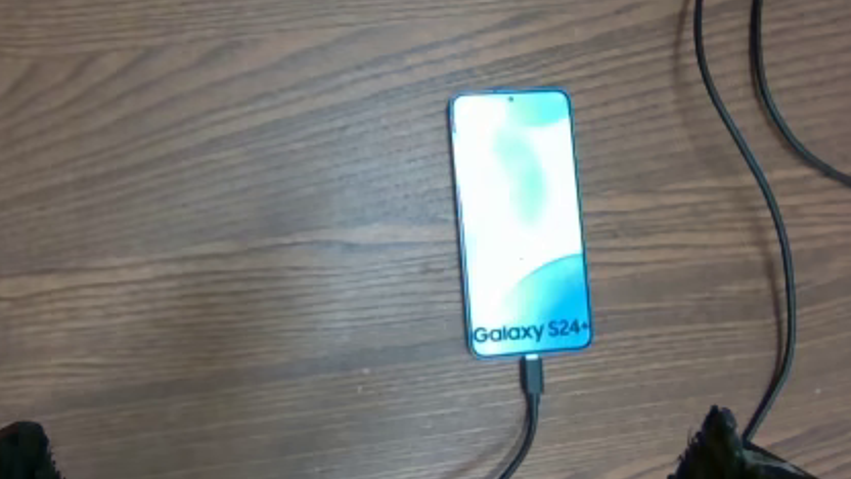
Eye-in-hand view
I'm curious how wide the phone is.
Answer: 7.4 cm
What length does the phone have?
Answer: 15.7 cm
